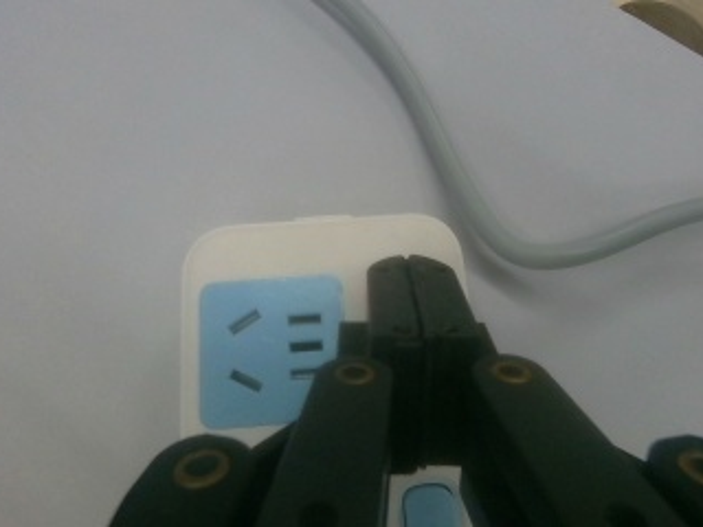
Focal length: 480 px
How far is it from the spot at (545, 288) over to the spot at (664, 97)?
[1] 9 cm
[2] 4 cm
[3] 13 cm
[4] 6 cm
[1] 9 cm
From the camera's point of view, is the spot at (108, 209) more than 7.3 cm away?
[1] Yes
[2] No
[1] Yes
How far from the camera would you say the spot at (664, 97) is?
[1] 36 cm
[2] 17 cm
[2] 17 cm
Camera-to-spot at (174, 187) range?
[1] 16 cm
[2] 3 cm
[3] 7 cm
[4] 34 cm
[1] 16 cm
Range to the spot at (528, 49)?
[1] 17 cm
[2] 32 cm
[1] 17 cm
